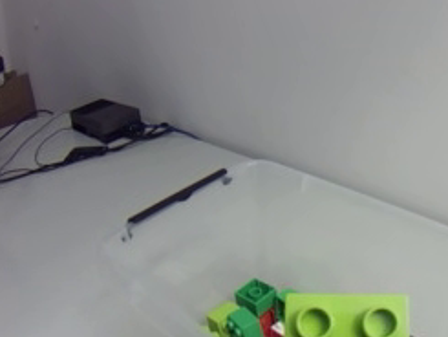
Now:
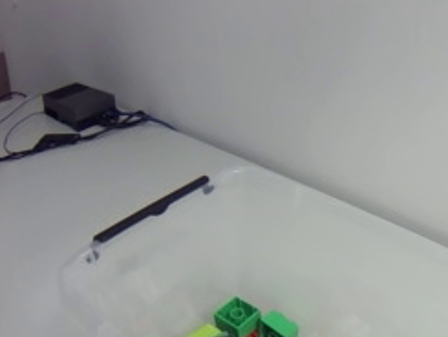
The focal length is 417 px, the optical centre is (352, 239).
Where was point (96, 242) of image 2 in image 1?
[129, 224]
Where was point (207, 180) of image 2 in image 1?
[225, 172]
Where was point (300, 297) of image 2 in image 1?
[311, 274]
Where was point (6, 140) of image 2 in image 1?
[36, 154]
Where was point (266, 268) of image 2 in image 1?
[280, 249]
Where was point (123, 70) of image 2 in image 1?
[146, 84]
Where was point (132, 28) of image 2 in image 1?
[152, 45]
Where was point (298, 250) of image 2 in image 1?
[307, 230]
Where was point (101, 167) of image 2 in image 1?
[130, 174]
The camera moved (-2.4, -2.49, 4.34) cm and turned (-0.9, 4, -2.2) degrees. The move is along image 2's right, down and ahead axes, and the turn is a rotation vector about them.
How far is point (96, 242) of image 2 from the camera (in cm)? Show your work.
In image 1: (129, 224)
Lens distortion: too large to triangulate
Estimated depth ≈ 23.9 cm
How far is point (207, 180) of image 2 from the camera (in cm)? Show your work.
In image 1: (225, 172)
Lens distortion: too large to triangulate
Estimated depth ≈ 30.9 cm
